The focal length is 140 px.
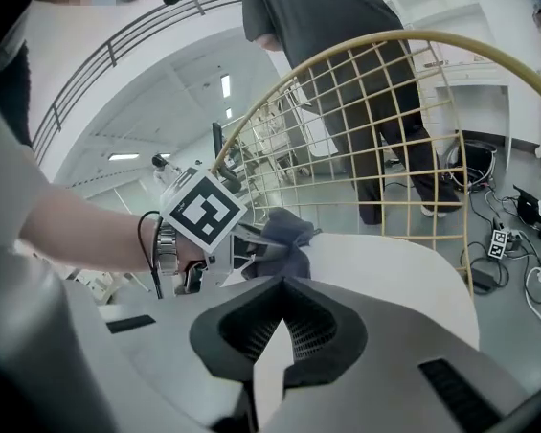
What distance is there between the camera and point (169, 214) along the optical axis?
12.9 centimetres

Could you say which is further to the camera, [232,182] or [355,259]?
[232,182]

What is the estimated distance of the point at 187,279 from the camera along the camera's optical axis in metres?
0.183

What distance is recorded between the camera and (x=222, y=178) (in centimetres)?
121.7

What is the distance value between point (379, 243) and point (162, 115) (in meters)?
4.653

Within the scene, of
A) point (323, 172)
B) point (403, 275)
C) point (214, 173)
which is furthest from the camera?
point (323, 172)

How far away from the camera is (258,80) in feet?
11.245

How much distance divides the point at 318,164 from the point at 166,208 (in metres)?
1.607

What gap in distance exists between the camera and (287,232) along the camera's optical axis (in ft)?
0.805

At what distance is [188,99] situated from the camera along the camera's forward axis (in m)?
2.745

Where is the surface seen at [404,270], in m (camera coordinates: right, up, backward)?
(0.155, -0.067, -0.126)

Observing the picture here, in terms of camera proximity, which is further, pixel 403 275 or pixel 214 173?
pixel 214 173

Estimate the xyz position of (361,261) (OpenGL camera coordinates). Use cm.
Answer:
(12.2, -6.3, -17.2)

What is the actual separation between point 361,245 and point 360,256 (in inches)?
0.69

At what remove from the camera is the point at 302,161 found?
5.606 ft

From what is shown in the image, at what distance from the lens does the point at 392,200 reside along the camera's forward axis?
76.2cm

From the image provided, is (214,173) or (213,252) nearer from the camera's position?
(213,252)

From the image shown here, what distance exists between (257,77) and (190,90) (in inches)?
79.45

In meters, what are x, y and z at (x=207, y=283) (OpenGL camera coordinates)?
(-0.090, -0.095, -0.192)

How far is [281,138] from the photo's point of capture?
2.069 m

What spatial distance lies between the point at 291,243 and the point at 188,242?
6.17 inches

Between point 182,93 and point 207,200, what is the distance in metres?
4.057

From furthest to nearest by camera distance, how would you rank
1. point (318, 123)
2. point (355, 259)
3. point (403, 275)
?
point (318, 123) > point (355, 259) > point (403, 275)
